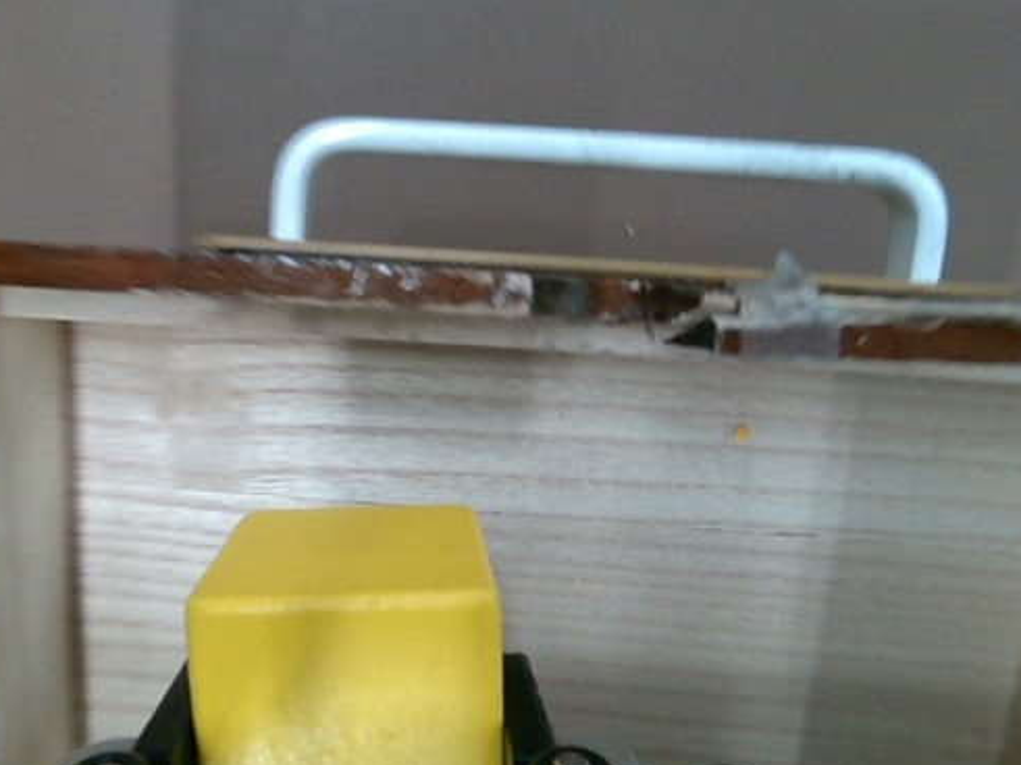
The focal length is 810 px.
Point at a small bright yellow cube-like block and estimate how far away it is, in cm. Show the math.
Location: (344, 624)
Edge pixels: (191, 697), (499, 689)
Size in the image = √((499 - 191)² + (697 - 689)²) = 308 px
Physical size ≈ 4.8 cm
Distance = focal length · physical size / size in the image = 810 · 4.8 / 308 = 12.6 cm
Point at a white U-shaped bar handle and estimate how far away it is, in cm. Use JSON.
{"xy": [907, 181], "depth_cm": 19.4}
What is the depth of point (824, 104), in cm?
31.8
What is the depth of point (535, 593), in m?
0.254
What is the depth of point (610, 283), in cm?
18.0
